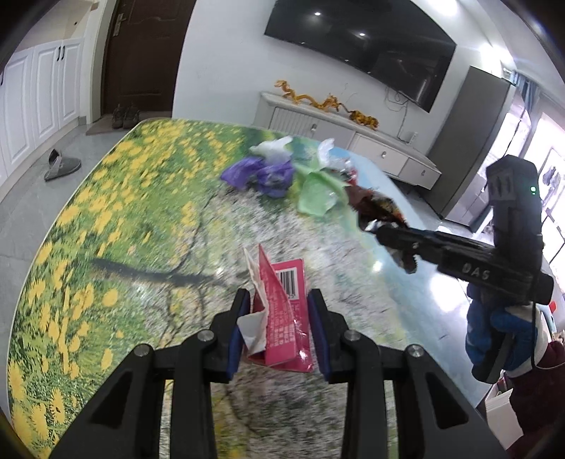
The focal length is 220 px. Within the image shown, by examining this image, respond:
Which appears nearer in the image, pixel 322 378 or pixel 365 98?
pixel 322 378

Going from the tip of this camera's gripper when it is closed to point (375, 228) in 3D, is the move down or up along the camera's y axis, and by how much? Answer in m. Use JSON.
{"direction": "up", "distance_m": 0.043}

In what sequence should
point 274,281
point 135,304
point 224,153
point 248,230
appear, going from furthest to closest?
point 224,153, point 248,230, point 135,304, point 274,281

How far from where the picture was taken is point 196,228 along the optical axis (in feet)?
0.660

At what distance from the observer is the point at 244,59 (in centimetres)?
103.8

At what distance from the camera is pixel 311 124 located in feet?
3.936

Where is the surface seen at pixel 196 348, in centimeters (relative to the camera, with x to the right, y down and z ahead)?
(-3.0, 3.9, 6.6)

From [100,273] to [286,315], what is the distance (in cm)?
16.0

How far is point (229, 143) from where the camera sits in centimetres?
35.3

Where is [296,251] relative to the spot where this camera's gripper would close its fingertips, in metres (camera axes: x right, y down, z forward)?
(0.018, -0.021, 0.088)

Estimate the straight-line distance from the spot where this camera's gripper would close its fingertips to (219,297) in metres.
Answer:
0.057

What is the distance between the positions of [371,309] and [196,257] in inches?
6.77

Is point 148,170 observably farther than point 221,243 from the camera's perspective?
Yes

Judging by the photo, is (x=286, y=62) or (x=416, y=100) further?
(x=416, y=100)

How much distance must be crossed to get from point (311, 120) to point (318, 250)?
121.2cm

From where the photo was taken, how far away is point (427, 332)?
0.186 metres

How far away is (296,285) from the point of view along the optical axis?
0.114m

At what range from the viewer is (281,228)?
0.236m

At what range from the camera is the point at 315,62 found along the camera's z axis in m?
1.112

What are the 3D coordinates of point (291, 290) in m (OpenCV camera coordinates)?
(0.006, 0.028, 0.112)

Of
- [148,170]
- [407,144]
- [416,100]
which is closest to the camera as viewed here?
[148,170]

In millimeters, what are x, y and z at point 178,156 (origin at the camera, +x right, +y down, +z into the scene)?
(-152, -123, 284)

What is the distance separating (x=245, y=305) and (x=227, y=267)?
0.288 feet

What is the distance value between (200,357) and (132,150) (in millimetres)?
342

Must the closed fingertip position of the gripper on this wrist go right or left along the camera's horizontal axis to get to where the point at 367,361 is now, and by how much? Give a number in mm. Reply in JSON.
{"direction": "right", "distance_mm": 30}

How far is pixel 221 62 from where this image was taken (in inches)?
40.44

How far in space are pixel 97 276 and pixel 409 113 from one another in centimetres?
223.1
